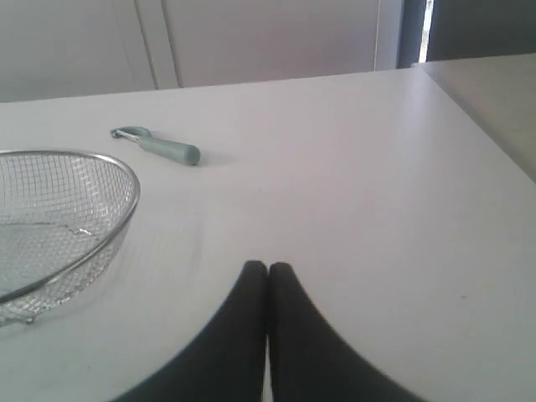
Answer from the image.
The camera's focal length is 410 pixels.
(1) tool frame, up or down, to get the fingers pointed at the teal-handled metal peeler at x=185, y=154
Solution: down
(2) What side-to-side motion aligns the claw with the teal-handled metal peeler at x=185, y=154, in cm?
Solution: left by 9.5
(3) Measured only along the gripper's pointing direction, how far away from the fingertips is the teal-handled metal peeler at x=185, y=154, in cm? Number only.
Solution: 37.4
